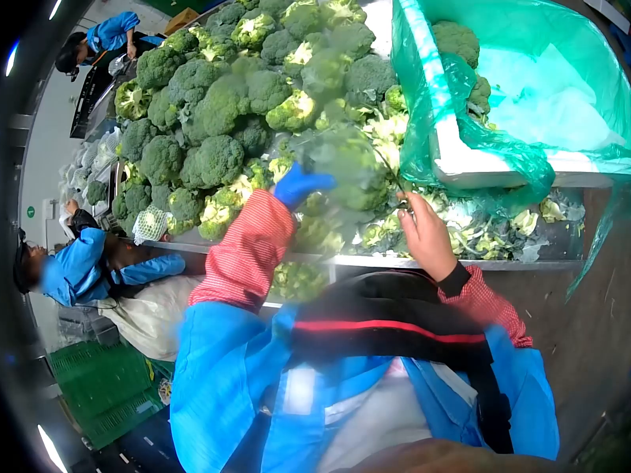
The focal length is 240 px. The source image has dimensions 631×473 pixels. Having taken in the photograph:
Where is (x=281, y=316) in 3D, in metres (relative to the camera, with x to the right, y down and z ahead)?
(-0.043, 0.097, 0.284)

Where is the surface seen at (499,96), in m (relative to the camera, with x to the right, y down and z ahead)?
(0.396, -0.313, 0.350)

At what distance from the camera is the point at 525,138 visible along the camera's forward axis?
33.9cm

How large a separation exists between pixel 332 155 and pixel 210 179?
29.8 centimetres

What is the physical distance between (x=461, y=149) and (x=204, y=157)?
18.79 inches

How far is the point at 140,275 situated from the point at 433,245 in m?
1.211

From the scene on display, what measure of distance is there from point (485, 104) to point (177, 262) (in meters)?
1.376

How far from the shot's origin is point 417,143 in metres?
0.321

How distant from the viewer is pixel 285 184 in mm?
385

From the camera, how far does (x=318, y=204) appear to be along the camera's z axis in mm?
546

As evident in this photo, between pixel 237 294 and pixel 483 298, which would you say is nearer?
pixel 483 298

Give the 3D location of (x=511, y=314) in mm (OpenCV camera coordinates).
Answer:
(287, 118, 257)

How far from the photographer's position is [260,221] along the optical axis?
37.8 centimetres

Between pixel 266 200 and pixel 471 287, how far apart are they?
33.7cm

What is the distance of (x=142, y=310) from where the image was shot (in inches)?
37.61

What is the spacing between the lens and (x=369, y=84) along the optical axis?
0.470 meters

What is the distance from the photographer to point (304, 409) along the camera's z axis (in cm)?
15.3

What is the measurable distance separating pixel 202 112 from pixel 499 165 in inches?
21.75

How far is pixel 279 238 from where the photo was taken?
394 mm
